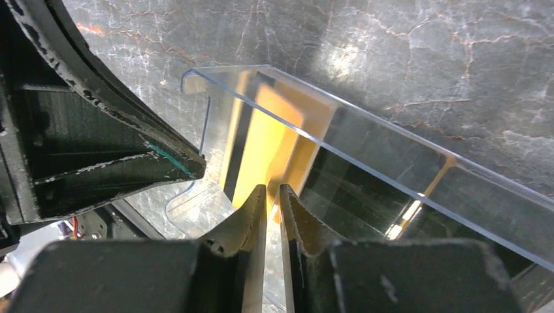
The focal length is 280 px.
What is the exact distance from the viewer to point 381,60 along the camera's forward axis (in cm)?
13.9

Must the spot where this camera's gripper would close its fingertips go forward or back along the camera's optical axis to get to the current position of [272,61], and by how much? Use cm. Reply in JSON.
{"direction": "forward", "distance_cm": 2.0}

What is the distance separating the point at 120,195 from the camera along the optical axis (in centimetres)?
14.2

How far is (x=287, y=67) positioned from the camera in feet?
0.544

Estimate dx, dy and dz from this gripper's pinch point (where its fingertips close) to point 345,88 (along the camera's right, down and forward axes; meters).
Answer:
(0.039, -0.055, 0.003)

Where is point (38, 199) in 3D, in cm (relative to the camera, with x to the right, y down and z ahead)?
(-9.7, 1.7, 11.4)

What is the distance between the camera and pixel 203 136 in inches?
8.68

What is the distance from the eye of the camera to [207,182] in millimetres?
236

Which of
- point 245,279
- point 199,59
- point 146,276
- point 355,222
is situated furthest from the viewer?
point 199,59

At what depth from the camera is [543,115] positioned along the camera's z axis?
11.5cm

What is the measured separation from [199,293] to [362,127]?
0.430 ft

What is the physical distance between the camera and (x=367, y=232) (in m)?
0.169

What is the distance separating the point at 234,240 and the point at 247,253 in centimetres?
1.3

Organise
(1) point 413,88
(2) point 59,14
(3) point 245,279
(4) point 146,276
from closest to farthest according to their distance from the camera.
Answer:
(4) point 146,276, (3) point 245,279, (2) point 59,14, (1) point 413,88

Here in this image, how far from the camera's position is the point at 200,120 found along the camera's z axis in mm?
217

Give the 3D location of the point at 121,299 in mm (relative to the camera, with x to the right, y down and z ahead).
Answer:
(-17, 15, 30)

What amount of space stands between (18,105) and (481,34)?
178mm

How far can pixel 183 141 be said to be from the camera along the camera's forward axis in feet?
0.511

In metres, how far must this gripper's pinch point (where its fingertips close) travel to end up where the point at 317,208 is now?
0.046

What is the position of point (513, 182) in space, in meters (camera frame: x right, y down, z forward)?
(0.108, 0.011, 0.127)

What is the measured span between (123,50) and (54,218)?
167 millimetres

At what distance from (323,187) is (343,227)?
2.8 cm

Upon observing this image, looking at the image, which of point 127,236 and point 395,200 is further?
point 127,236

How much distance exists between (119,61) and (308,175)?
7.74 inches

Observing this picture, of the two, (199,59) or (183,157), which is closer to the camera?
(183,157)

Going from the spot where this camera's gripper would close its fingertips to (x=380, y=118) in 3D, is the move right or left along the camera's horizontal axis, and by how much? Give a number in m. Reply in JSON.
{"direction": "right", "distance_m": 0.056}
